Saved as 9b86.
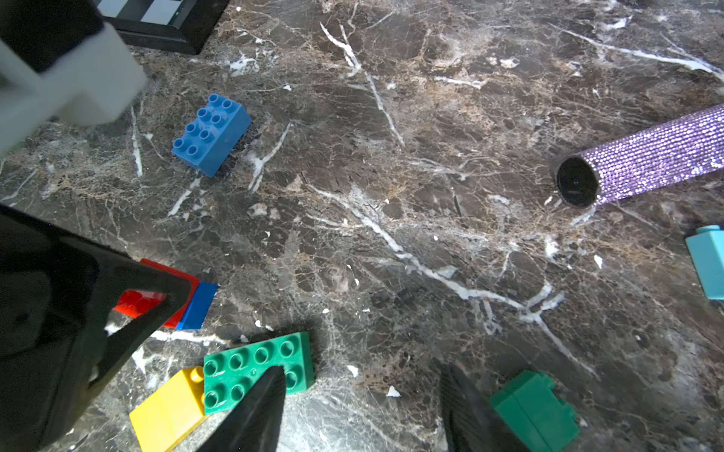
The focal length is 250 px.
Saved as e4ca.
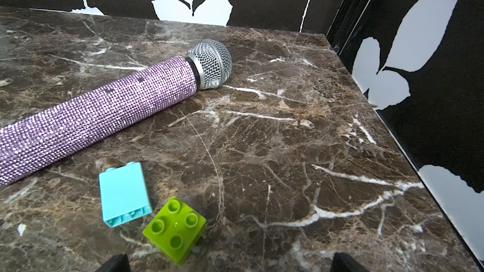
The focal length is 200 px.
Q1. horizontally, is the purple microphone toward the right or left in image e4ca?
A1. Left

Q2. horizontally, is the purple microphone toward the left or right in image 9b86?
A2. Right

